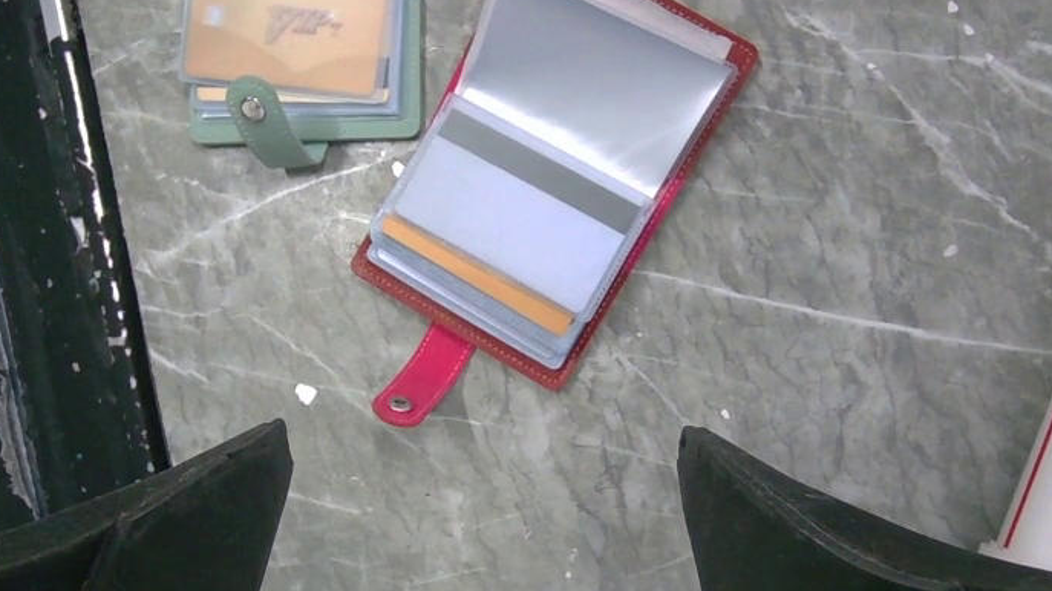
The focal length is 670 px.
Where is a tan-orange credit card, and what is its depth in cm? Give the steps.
Location: (409, 235)
Edges: (382, 220), (569, 327)
Span in pixels = √((569 - 382)² + (327 - 220)²) = 215 px
Actual span ≈ 8.6 cm
Distance from the camera = focal length · actual span / span in pixels = 670 · 8.6 / 215 = 26.8 cm
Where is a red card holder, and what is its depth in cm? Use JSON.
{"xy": [427, 377], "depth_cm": 27.9}
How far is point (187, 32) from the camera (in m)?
0.284
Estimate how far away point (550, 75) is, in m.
0.255
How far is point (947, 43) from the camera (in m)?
0.255
